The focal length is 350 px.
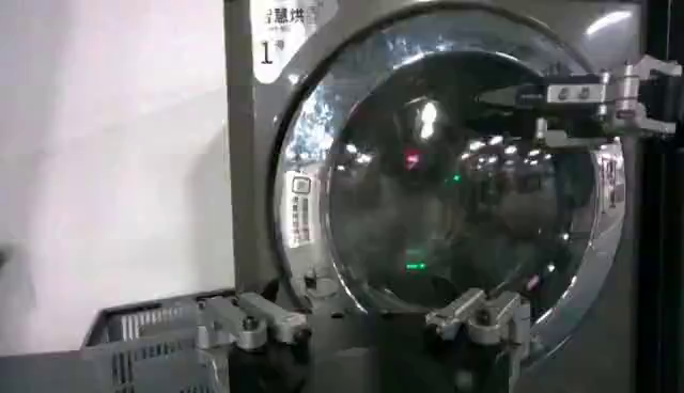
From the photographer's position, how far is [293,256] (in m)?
0.53

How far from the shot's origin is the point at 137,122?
1222 millimetres

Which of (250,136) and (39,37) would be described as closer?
(250,136)

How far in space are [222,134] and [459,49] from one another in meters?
0.93

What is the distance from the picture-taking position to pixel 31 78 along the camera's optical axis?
119.7 centimetres

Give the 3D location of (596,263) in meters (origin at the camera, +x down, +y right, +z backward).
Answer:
(0.103, 0.397, -0.540)

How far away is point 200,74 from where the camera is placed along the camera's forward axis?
1236 millimetres

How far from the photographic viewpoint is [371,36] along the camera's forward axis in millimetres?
539

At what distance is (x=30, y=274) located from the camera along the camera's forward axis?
1.20m

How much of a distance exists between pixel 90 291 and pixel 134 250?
0.20 metres

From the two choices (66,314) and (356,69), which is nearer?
(356,69)

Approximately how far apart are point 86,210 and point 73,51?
1.805 ft

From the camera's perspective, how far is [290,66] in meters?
0.52

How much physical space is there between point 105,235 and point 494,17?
4.318 feet

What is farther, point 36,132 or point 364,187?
point 36,132

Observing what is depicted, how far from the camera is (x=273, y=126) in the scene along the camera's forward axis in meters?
0.53

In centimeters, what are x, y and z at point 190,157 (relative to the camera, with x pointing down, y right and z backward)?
(-13.9, -52.4, -123.8)
